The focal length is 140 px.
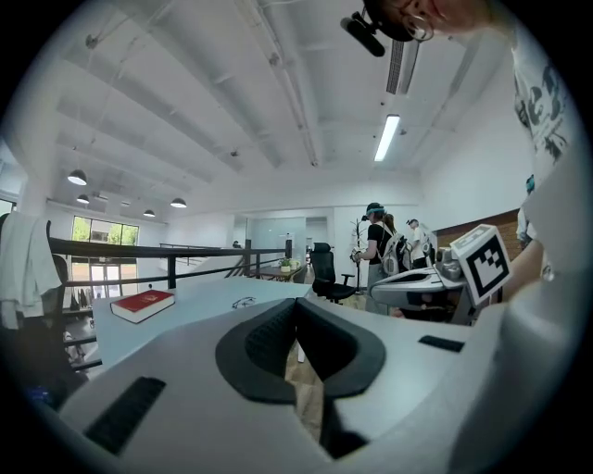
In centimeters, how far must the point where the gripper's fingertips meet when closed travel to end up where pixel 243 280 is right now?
129.6

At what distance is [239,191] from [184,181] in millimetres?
2545

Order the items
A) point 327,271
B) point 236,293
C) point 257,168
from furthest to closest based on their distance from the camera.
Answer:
point 257,168 > point 327,271 > point 236,293

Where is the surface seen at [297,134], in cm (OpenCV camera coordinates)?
(8.6, -252.6, 313.6)

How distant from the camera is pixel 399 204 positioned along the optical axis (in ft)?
11.292

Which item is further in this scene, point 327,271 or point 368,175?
point 368,175

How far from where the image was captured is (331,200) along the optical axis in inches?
160.02

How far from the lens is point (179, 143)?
9.561 feet

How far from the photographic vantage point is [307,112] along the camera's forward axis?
2223 mm

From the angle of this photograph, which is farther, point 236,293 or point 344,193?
point 344,193

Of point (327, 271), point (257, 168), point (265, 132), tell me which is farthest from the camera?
point (257, 168)

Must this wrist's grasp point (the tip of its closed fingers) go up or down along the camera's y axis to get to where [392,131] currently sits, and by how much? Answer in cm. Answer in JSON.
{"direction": "up", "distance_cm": 185.7}

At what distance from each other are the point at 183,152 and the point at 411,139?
20.806 ft

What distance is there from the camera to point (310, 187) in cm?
430.7

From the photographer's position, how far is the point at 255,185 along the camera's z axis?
4.885 metres

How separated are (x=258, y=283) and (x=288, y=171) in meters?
4.321

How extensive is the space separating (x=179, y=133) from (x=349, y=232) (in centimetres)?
554.5

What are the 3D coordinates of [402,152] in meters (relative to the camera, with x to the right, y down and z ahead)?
(2.915, -2.184, 2.884)

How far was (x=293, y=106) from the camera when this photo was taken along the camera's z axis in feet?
6.898

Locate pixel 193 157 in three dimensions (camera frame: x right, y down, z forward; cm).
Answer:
(-334.1, -248.6, 366.5)

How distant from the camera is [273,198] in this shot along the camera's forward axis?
4612mm

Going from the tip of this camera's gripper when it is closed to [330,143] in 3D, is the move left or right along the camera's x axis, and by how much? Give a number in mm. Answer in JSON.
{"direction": "right", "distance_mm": 953}

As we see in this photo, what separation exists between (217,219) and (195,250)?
14.512ft

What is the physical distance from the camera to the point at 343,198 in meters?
3.965

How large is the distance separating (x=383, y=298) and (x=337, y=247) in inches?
155.38

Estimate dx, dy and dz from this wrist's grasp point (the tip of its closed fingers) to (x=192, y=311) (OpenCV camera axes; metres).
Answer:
(-0.457, 0.293, 0.372)
